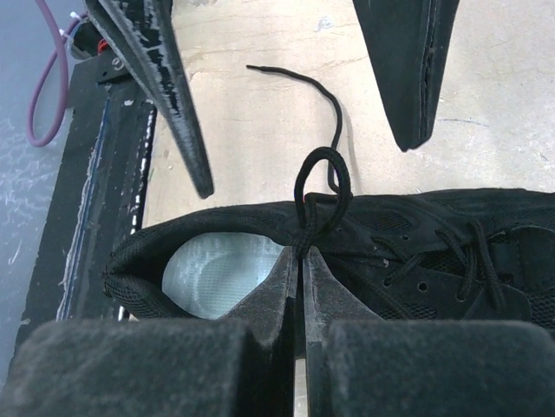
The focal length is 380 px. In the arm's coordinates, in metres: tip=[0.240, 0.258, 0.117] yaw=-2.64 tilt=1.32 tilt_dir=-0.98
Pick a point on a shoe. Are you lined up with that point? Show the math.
Shoe: pixel (549, 260)
Spot straight below the gripper: (359, 299)
Gap right in the picture ≈ 0.093 m
Gap up in the picture ≈ -0.003 m
Picture right, in the arm's axes = (cos(yaw), sin(yaw)) = (cos(-2.64), sin(-2.64)) = (-0.877, -0.481)
Picture up, in the arm's axes = (-sin(yaw), cos(yaw)) = (0.481, -0.877)
Move = gap right × picture right + gap up × picture up = 0.093 × (-0.877, -0.481) + (-0.003) × (0.481, -0.877) = (-0.083, -0.042) m
Target = tip + move = (0.240, 0.258) + (-0.083, -0.042) = (0.157, 0.216) m
Distance to move = √((-0.083)² + (-0.042)²) = 0.093 m
Lined up (within 0.02 m)? 0.093 ≥ 0.02, so no
